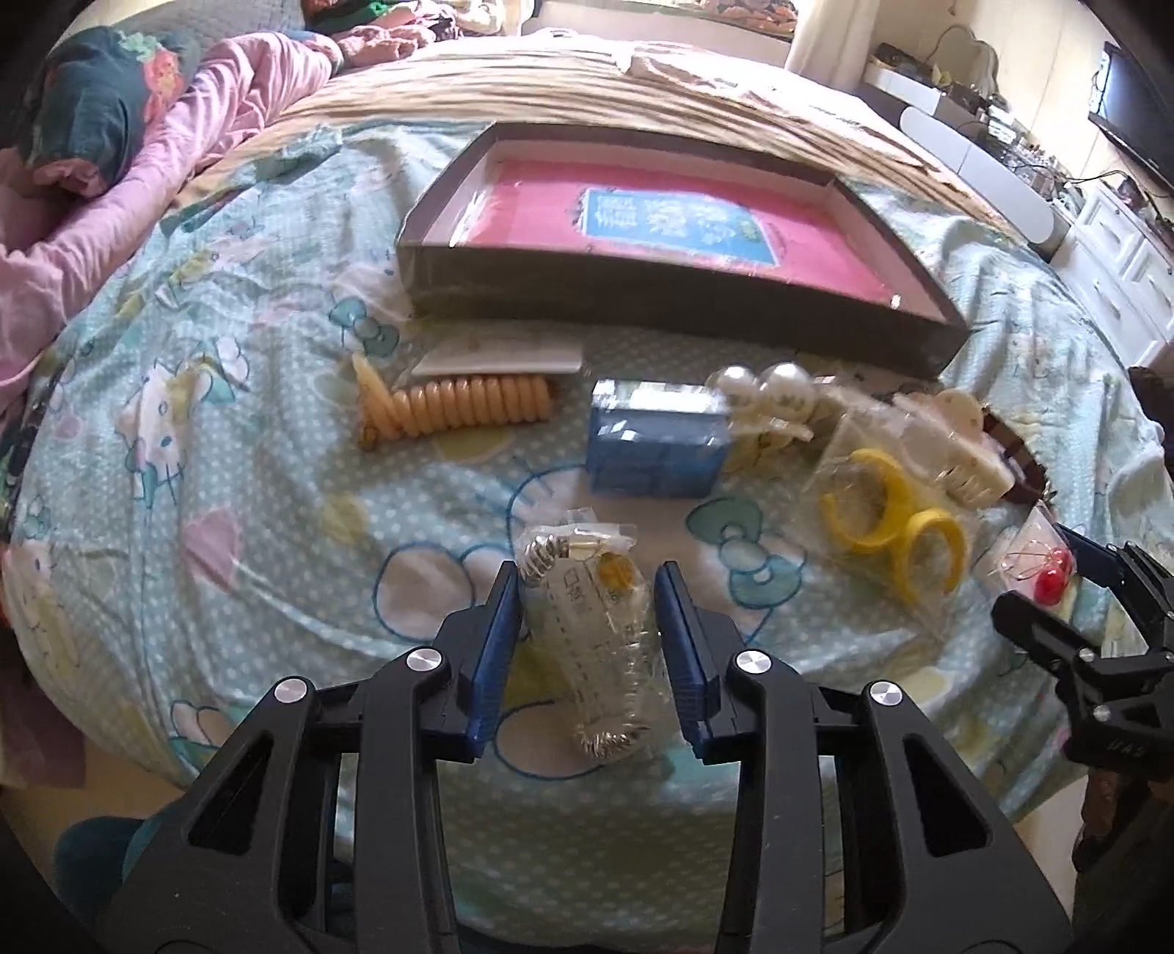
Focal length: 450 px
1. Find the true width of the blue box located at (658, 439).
4.2 cm
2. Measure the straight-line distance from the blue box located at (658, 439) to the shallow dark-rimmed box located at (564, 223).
18.3 cm
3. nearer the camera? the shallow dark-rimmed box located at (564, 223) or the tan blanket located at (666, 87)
The shallow dark-rimmed box
